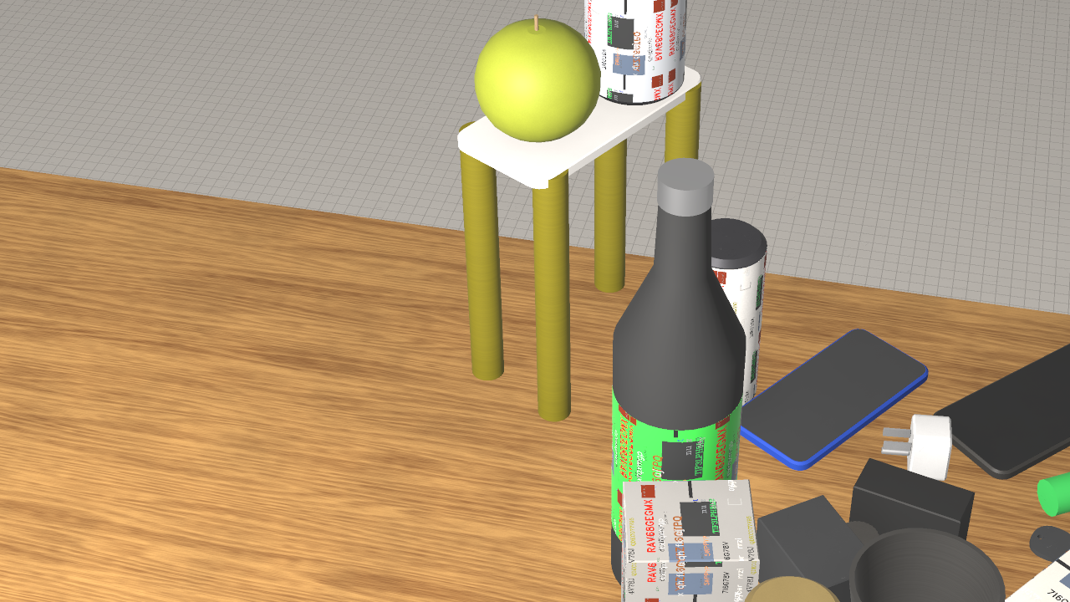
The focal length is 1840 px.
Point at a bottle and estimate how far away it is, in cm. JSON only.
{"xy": [676, 354], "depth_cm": 101.6}
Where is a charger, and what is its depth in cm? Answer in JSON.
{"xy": [924, 445], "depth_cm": 119.6}
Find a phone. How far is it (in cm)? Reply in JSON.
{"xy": [829, 399], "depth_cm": 127.0}
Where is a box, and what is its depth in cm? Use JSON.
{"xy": [808, 545], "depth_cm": 110.5}
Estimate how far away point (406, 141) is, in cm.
295.9
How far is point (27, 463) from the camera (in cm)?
124.8
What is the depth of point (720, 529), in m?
1.02
